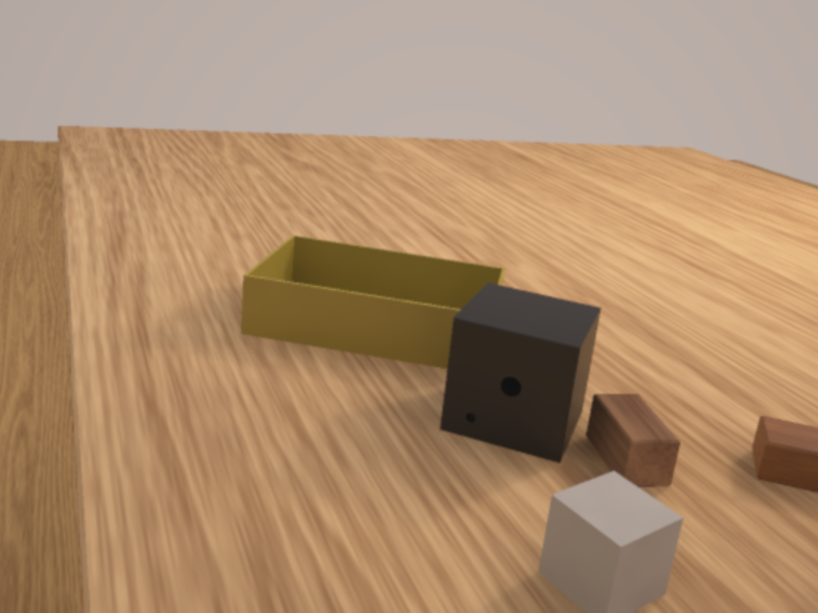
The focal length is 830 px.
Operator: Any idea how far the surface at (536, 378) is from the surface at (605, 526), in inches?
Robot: about 4 inches
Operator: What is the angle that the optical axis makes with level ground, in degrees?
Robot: about 22°
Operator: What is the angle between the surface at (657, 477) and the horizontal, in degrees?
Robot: about 89°
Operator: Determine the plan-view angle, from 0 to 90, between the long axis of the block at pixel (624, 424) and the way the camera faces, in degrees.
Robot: about 12°
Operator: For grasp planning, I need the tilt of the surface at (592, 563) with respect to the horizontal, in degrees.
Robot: about 90°
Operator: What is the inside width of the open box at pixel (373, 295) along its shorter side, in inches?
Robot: about 3 inches
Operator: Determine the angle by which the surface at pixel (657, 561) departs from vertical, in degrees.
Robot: about 0°
